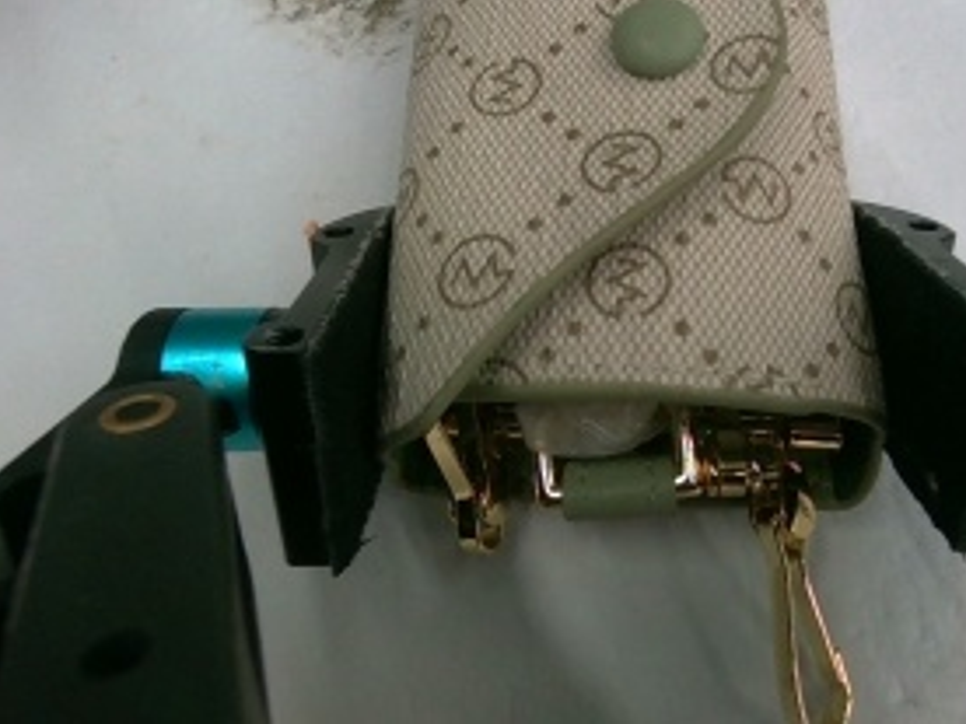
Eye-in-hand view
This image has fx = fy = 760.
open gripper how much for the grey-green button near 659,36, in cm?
1.0 centimetres
